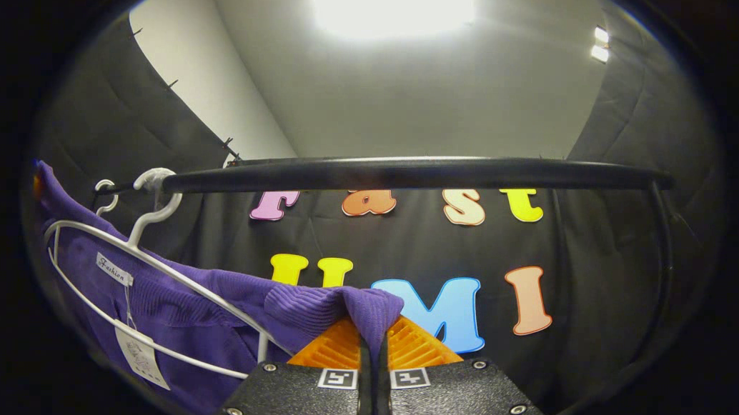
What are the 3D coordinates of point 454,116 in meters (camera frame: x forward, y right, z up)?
(1.924, 0.811, 0.991)

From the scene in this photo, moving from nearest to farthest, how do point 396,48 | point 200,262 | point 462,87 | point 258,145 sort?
point 200,262
point 396,48
point 462,87
point 258,145

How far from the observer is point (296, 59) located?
56.16 inches

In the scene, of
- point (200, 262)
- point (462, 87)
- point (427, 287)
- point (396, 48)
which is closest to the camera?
point (427, 287)

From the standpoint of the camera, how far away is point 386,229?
0.85m

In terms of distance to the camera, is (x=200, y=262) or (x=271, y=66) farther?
(x=271, y=66)

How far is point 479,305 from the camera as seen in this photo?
0.60m

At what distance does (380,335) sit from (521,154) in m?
2.94

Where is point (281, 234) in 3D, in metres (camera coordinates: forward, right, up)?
(0.888, -0.364, -0.129)

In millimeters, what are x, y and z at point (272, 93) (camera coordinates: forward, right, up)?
(1767, -923, 1212)

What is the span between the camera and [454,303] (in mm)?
605

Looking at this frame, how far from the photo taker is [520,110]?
5.458 feet

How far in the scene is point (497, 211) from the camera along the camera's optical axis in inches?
32.39

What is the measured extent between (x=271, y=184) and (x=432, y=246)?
2.369 feet

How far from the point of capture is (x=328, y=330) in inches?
4.25

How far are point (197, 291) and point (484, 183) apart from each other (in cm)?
22.2

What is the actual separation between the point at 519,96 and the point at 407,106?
1094mm

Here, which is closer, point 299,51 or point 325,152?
point 299,51

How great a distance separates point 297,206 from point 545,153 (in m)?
2.86

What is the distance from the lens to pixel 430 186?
0.366 ft

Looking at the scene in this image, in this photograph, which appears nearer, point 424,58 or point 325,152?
point 424,58

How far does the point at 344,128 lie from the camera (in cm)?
225.7

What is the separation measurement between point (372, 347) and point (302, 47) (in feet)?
6.55
